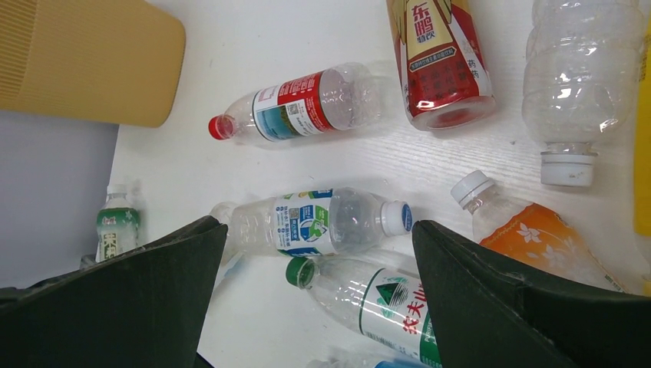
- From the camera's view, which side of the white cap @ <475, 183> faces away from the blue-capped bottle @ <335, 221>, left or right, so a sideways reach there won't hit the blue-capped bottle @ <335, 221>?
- right
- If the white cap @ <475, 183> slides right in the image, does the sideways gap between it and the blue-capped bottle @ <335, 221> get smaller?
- no
